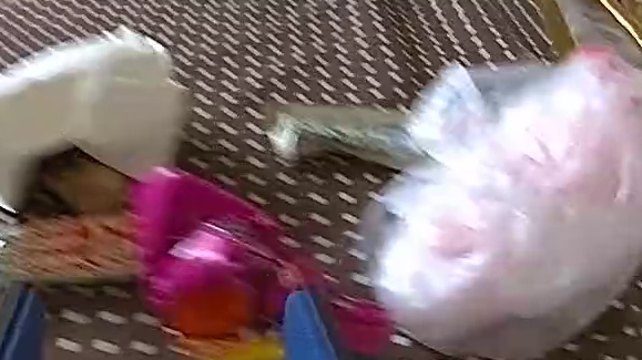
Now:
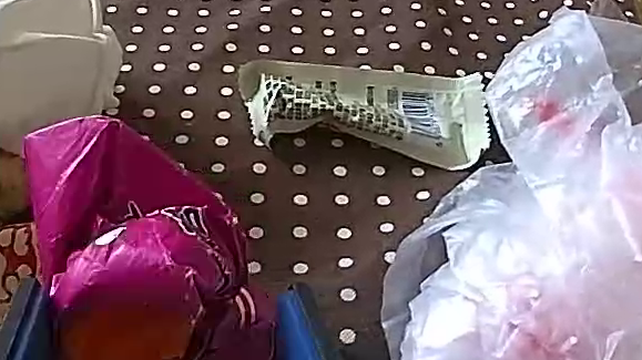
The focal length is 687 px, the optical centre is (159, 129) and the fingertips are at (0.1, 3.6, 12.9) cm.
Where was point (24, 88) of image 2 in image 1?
[126, 118]
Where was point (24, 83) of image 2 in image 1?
[126, 115]
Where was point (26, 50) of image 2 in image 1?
[126, 91]
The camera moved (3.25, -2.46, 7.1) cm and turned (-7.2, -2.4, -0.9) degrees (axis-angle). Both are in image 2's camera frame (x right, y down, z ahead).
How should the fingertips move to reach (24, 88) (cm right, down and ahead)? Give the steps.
In image 1: (126, 118)
Lens distortion: small
Without the rotation = (126, 118) rotated by (7.2, 2.4, 0.9) degrees = (156, 31)
Shift in x = 156 − 24 = 132 px
Pixels from centre = 156 − 159 = -3 px
Depth = (focal length × move right − pixels from centre × move ahead) / shift = (687 × 3.25 − (-3) × 7.1) / 132 = (2232.75 − (-21.3)) / 132 = 2254.05 / 132 = 17.1 cm
Right of the camera = (x − centre x) × depth / focal length = (24 − 159) × 17.1 / 687 = -3.4 cm
Down from the camera = (y − centre y) × depth / focal length = (88 − 129) × 17.1 / 687 = -1.0 cm
Offset = (right, down, depth) − fingertips = (-3.4, -1.0, 17.1) − (0.1, 3.6, 12.9) = (-3.5, -4.6, 4.2) cm
Between the fingers? no
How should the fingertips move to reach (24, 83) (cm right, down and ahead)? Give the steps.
In image 1: (126, 115)
Lens distortion: small
Without the rotation = (126, 115) rotated by (7.2, 2.4, 0.9) degrees = (156, 28)
Shift in x = 156 − 24 = 132 px
Pixels from centre = 156 − 159 = -3 px
Depth = (focal length × move right − pixels from centre × move ahead) / shift = (687 × 3.25 − (-3) × 7.1) / 132 = (2232.75 − (-21.3)) / 132 = 2254.05 / 132 = 17.1 cm
Right of the camera = (x − centre x) × depth / focal length = (24 − 159) × 17.1 / 687 = -3.4 cm
Down from the camera = (y − centre y) × depth / focal length = (83 − 129) × 17.1 / 687 = -1.1 cm
Offset = (right, down, depth) − fingertips = (-3.4, -1.1, 17.1) − (0.1, 3.6, 12.9) = (-3.5, -4.7, 4.2) cm
Between the fingers? no
